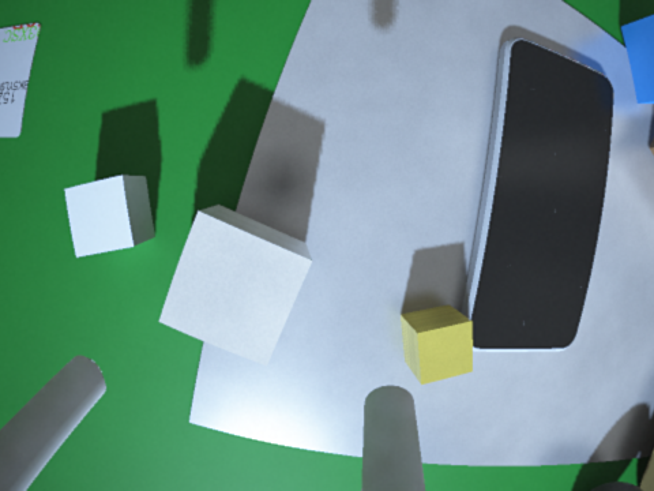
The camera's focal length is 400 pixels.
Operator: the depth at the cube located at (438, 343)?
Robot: 146 mm
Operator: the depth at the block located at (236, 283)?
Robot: 119 mm
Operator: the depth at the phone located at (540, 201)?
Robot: 157 mm
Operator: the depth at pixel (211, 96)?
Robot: 147 mm
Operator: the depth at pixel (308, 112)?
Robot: 150 mm
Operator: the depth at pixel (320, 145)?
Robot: 152 mm
